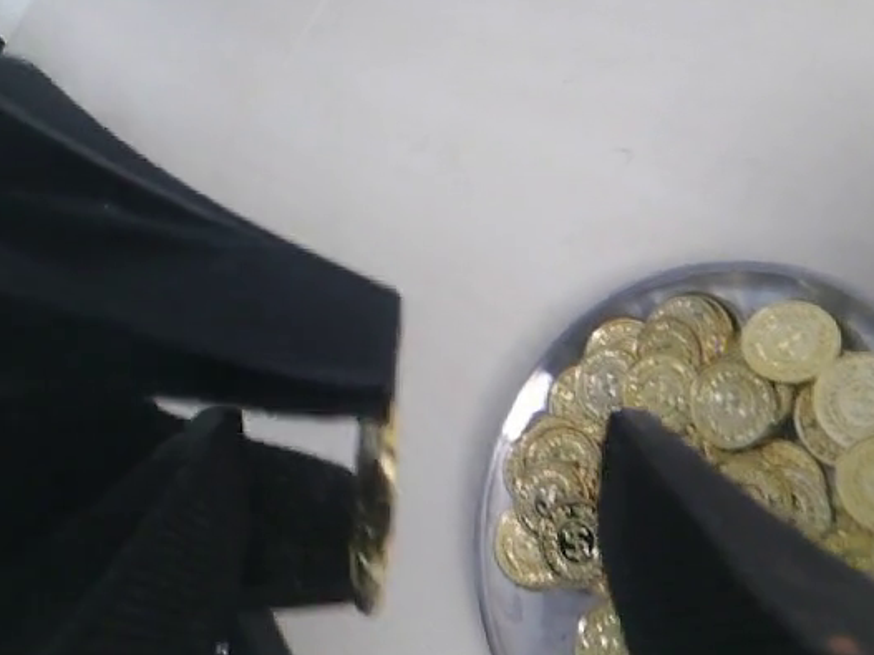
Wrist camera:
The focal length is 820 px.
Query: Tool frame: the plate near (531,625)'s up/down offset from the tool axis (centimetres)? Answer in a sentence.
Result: Measured in the wrist cam image, the plate near (531,625)'s vertical distance from the end effector's aim line is 19.2 cm down.
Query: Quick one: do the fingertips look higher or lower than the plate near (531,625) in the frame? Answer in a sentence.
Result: In the frame, the fingertips appear higher than the plate near (531,625).
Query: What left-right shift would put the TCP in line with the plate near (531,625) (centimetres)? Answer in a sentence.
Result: The side-to-side move that centers the gripper on the plate near (531,625) is 4.8 cm right.
